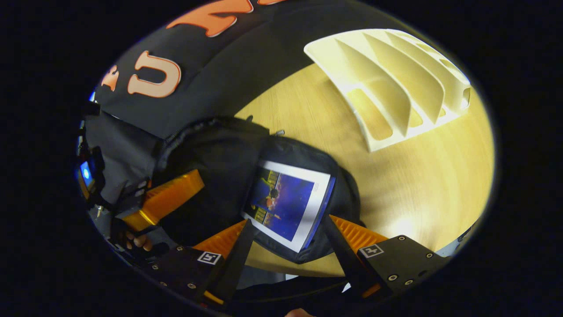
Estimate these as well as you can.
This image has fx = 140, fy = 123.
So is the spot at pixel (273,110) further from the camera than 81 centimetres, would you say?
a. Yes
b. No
b. No
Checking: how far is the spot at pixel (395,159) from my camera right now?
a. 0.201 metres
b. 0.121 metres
a. 0.201 metres
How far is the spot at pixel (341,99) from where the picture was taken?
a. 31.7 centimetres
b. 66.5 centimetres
a. 31.7 centimetres
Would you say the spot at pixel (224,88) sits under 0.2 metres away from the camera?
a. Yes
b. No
b. No
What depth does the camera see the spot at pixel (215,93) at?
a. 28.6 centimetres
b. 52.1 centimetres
b. 52.1 centimetres
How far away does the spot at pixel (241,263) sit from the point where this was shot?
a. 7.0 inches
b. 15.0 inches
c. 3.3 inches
c. 3.3 inches
